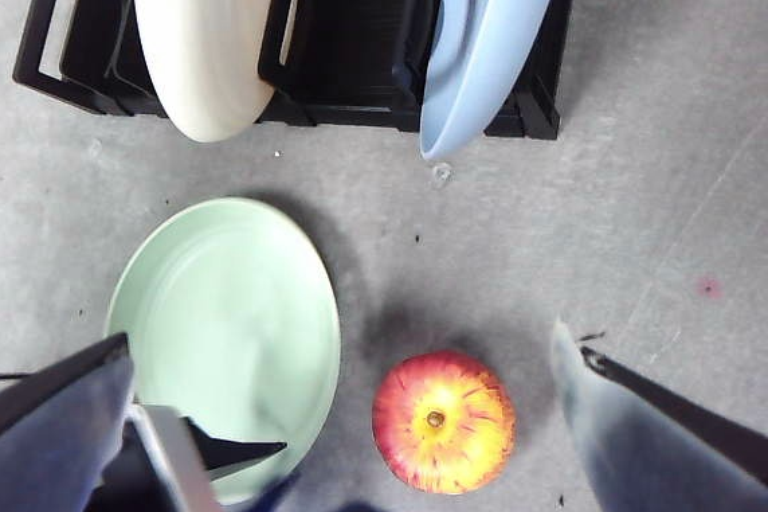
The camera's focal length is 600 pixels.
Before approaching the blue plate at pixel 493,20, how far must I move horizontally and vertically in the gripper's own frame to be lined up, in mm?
Right: 50 millimetres; up: 65 millimetres
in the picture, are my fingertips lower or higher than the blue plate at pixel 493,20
Lower
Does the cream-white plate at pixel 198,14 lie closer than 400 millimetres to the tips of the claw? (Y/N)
Y
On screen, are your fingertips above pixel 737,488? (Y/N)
Y
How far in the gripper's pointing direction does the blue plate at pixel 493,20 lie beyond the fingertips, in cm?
About 11 centimetres
